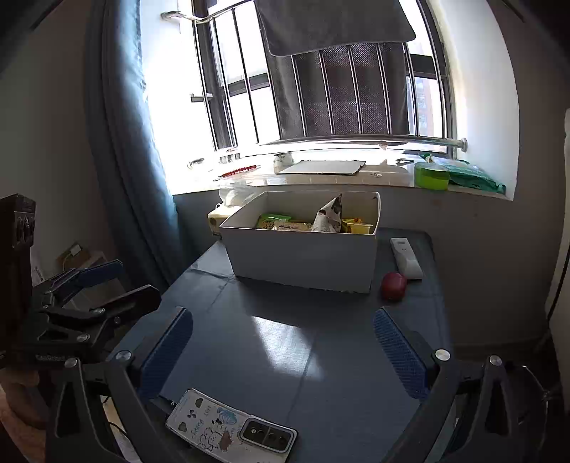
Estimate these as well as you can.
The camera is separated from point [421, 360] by 6.1 centimeters.
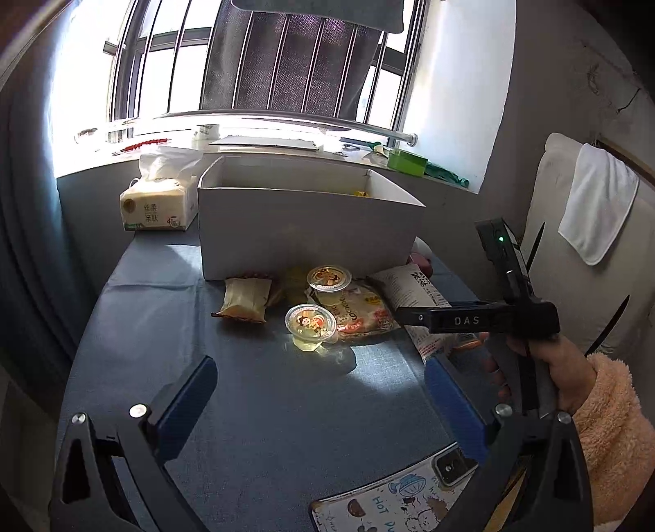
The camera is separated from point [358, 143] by 99.2 centimeters.
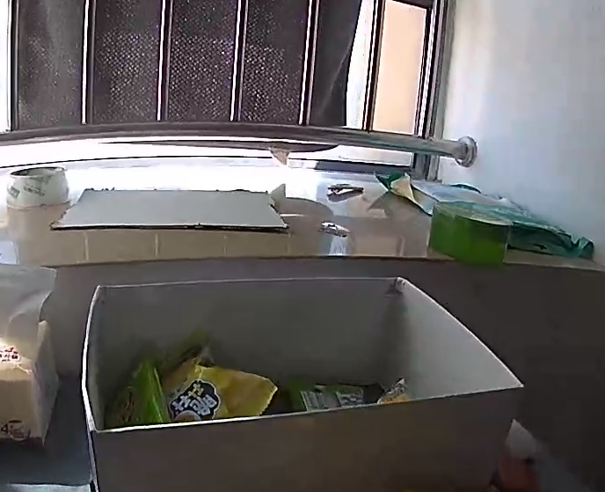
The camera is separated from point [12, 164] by 82.2 centimeters.
